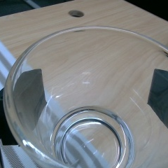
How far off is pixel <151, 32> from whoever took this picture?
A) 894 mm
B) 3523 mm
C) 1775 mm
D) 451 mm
D
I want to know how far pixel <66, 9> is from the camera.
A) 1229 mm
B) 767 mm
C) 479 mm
C
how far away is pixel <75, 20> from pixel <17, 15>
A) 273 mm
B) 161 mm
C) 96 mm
B
